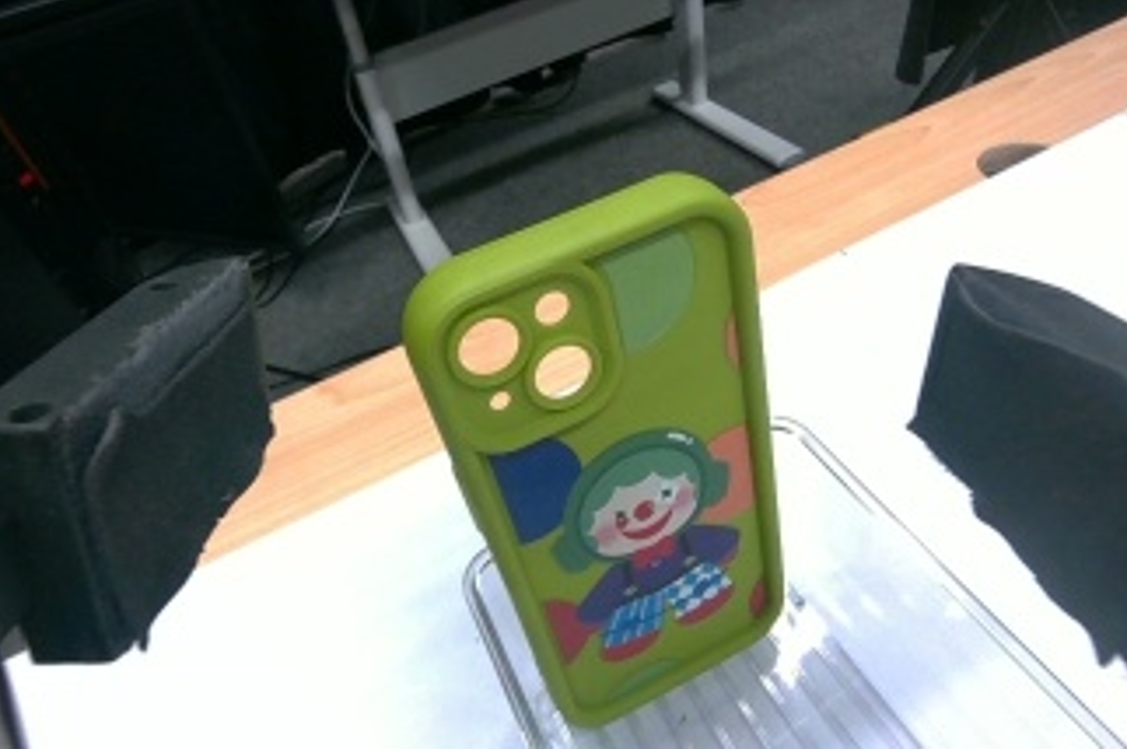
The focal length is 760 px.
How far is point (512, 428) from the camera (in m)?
0.163
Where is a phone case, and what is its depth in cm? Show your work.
Location: (603, 435)
Edges: (474, 512), (763, 396)
Size in pixels = √((763 - 474)² + (512 - 396)²) = 311 px
True size ≈ 7.4 cm
Depth = focal length · true size / size in pixels = 760 · 7.4 / 311 = 18.1 cm
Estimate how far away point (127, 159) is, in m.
1.576
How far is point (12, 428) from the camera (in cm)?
6.2
